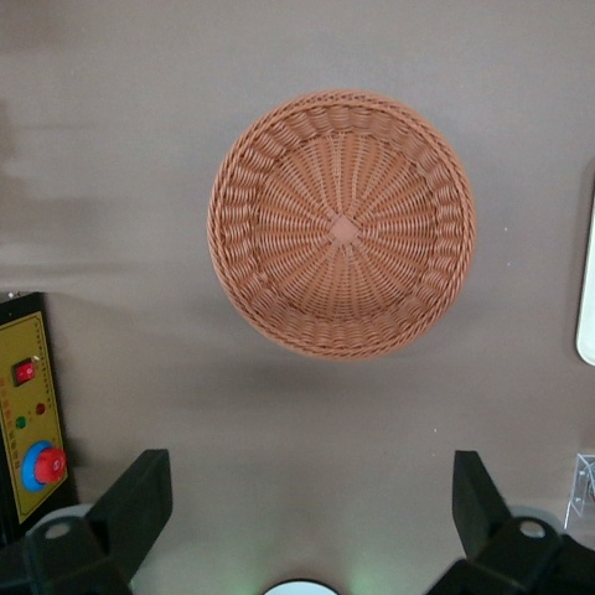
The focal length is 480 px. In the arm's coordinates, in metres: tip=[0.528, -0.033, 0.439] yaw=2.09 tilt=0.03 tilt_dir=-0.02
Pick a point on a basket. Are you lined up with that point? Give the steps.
Basket: at (341, 213)
Going straight down, the gripper lands at: (345, 279)
Error right in the image ≈ -0.003 m
Error up in the image ≈ 0.078 m
Image right, in the arm's axes = (cos(yaw), sin(yaw)) = (cos(2.09), sin(2.09)) = (-0.496, 0.868)
Image up, in the arm's axes = (-sin(yaw), cos(yaw)) = (-0.868, -0.496)
Move = error right × image right + error up × image up = -0.003 × (-0.496, 0.868) + 0.078 × (-0.868, -0.496) = (-0.066, -0.041) m
Target = tip + move = (0.528, -0.033) + (-0.066, -0.041) = (0.462, -0.074) m
Distance to move = √((-0.066)² + (-0.041)²) = 0.078 m
Lined up (within 0.02 m)? 0.078 ≥ 0.02, so no
